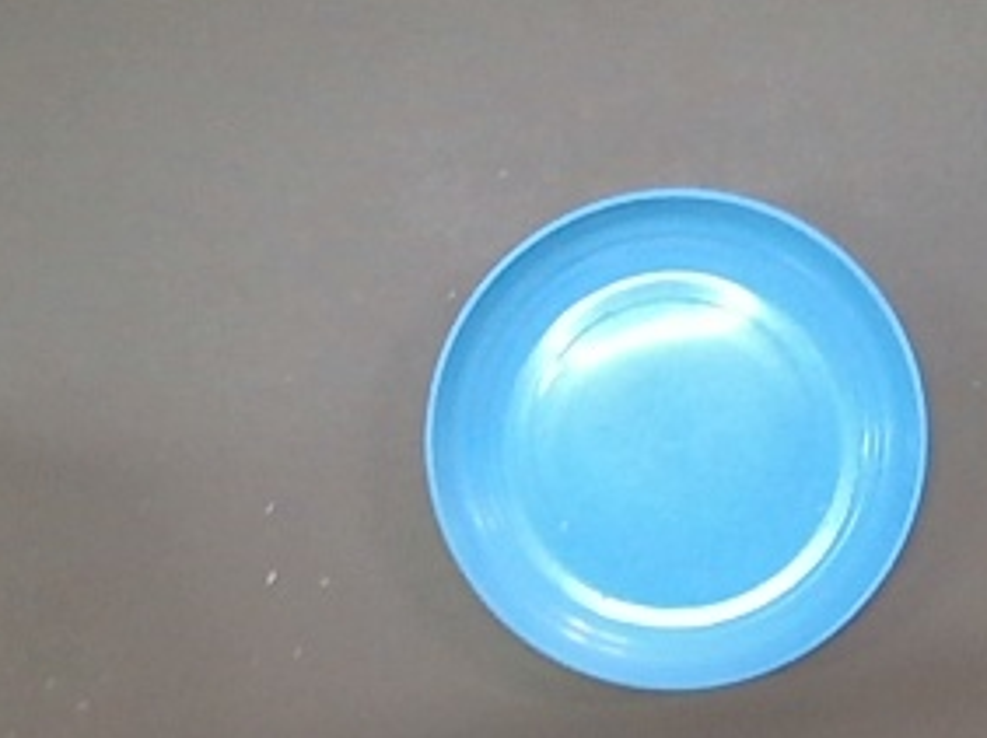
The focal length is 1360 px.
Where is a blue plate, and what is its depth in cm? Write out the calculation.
Location: (677, 428)
Edges: (428, 438), (925, 438)
Size in the image = 925 − 428 = 497 px
True size ≈ 19.8 cm
Depth = focal length × true size / size in the image = 1360 × 19.8 / 497 = 54.2 cm
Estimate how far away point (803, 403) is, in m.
0.549
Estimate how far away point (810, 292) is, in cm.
53.8
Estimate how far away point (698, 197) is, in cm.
52.9
